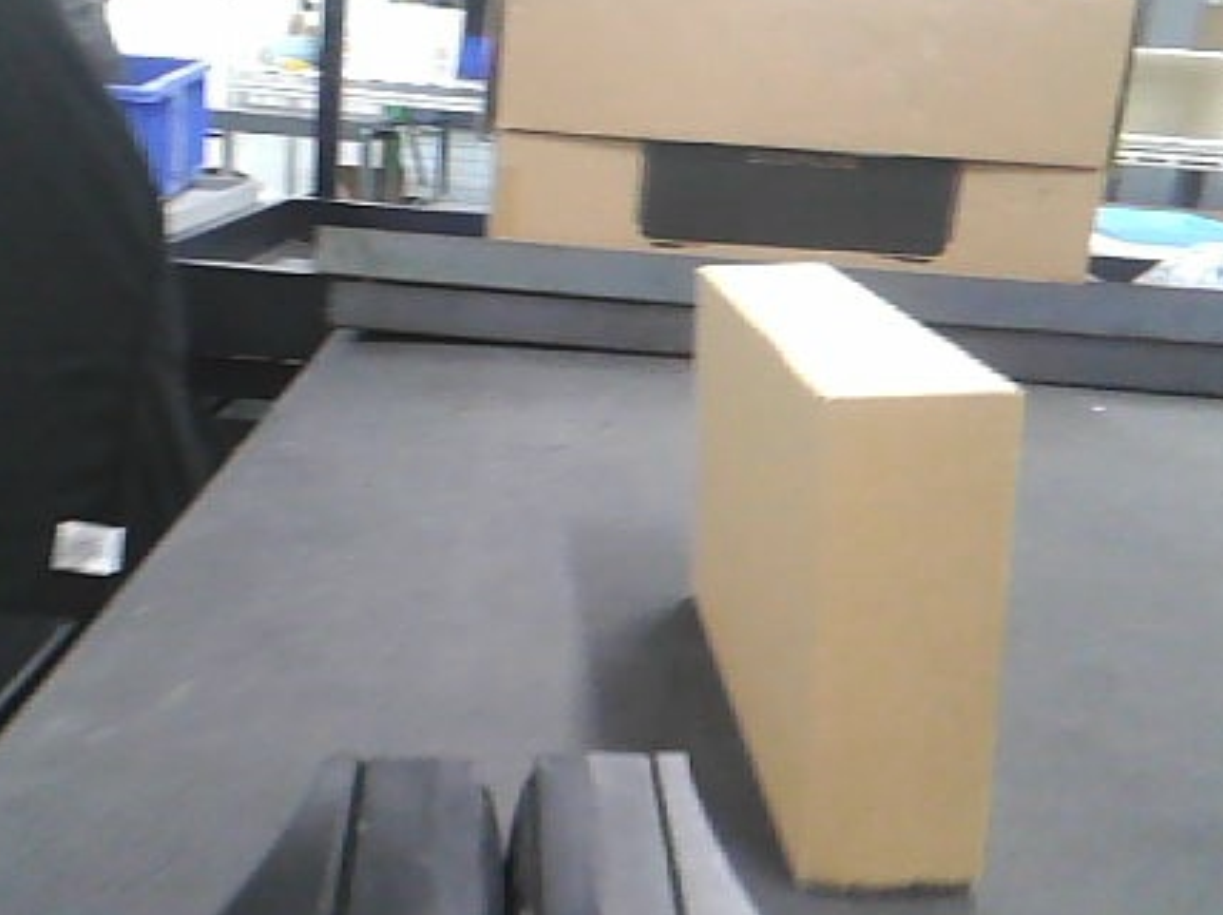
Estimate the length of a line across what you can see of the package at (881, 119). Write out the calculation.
Physical size ≈ 46.5 cm
Edges: (498, 95), (1109, 134)
Size in pixels = √((1109 - 498)² + (134 - 95)²) = 612 px
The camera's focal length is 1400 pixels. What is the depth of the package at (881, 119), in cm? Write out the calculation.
Depth = focal length × physical size / size in pixels = 1400 × 46.5 / 612 = 106.4 cm
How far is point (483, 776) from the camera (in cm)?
46.6
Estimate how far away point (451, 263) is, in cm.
108.2
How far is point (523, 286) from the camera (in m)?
1.085
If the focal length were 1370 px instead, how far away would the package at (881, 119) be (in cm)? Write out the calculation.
Depth = focal length × physical size / size in pixels = 1370 × 46.5 / 612 = 104.1 cm
